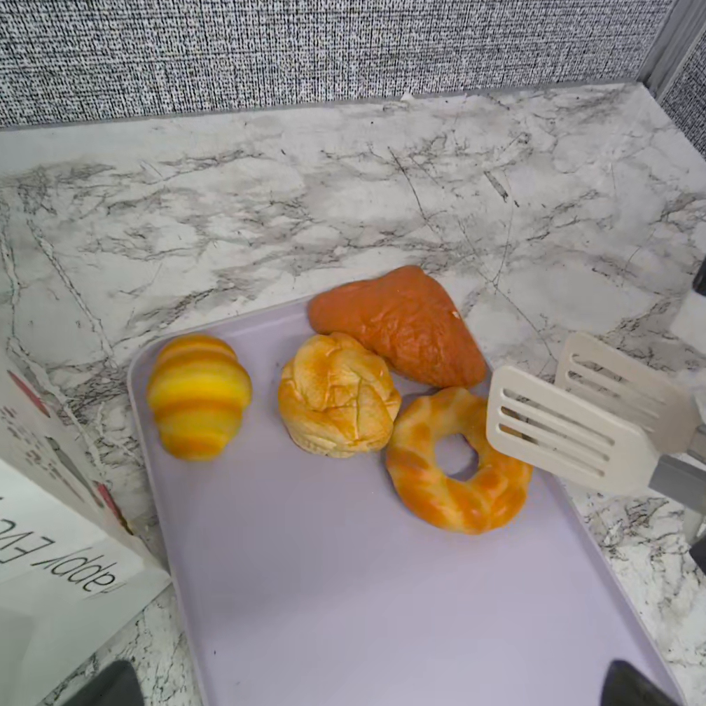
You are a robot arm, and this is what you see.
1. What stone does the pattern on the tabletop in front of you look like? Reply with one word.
Marble
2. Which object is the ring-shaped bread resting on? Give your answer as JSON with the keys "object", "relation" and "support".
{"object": "ring-shaped bread", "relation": "on", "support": "tray"}
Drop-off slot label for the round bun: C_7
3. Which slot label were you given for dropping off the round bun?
Slot C_7
4. Which sits nearest the claw tips: the lilac tray at pixel (365, 607) or the reddish wedge at pixel (400, 327)? Answer in a sentence.
The lilac tray, it's closer.
5. Need to know: does aligning with the round bun at pixel (339, 404) require a leftward move of the jaws? Reply YES or NO.
YES
6. what's the side-to-side gap from the fingers to the striped croissant at pixel (199, 396)
[millimetres] Answer in a sentence.
My estimate is 105 mm left.
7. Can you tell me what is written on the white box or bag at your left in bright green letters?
The lettering on it is dark rather than bright green, and only part of it can be read, including "appy" and "Eve".
